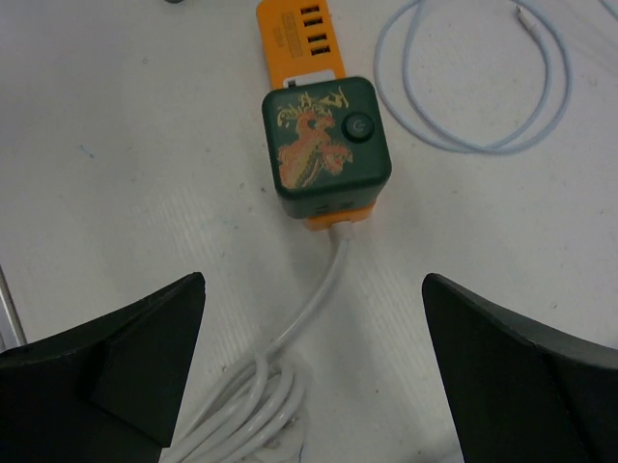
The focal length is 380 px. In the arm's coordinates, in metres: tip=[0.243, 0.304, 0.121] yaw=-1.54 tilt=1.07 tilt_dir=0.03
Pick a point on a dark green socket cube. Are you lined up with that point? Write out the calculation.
Dark green socket cube: at (324, 132)
Going straight down, the gripper lands at: (315, 294)
Offset right in the picture ≈ 0.005 m
Offset up in the picture ≈ 0.071 m
Picture right, in the arm's axes = (cos(yaw), sin(yaw)) = (cos(-1.54), sin(-1.54)) = (0.031, -1.000)
Picture up, in the arm's axes = (-sin(yaw), cos(yaw)) = (1.000, 0.031)
Move = offset right * picture right + offset up * picture up = 0.005 * (0.031, -1.000) + 0.071 * (1.000, 0.031) = (0.071, -0.003) m
Target = tip + move = (0.243, 0.304) + (0.071, -0.003) = (0.314, 0.301) m
Length of the move = sqrt(0.071^2 + (-0.003)^2) = 0.071 m
Lined up (within 0.02 m)? 0.071 >= 0.02, so no
